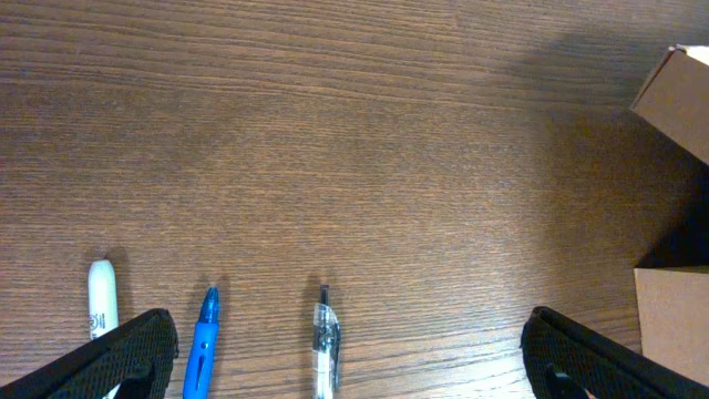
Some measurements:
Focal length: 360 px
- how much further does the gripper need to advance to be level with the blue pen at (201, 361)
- Approx. 49 millimetres
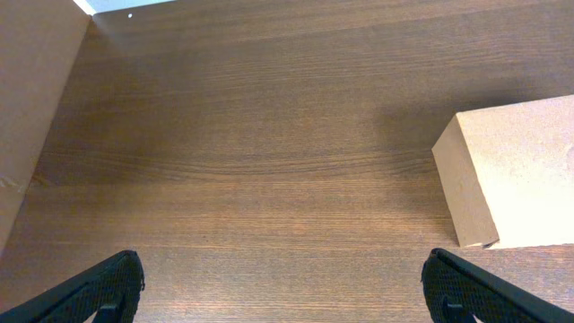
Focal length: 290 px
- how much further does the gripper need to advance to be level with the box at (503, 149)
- Approx. 189 millimetres
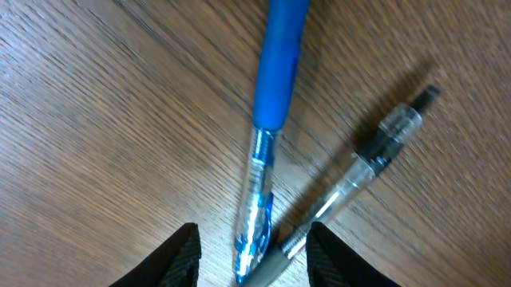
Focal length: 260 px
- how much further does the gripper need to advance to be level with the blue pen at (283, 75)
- Approx. 9 millimetres
